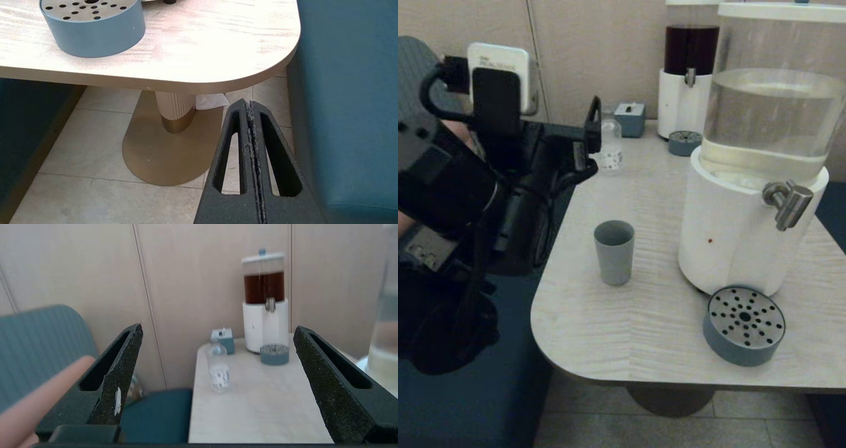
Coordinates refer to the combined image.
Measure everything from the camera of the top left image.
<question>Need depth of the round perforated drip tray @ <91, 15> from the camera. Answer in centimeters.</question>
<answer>34.7 centimeters</answer>
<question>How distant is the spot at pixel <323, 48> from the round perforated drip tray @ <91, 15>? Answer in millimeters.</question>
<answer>712 millimeters</answer>
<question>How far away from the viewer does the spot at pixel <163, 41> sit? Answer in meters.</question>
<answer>0.386 meters</answer>
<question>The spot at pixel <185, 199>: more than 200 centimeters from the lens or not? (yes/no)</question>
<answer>no</answer>
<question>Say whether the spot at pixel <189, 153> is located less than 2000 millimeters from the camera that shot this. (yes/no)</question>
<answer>yes</answer>
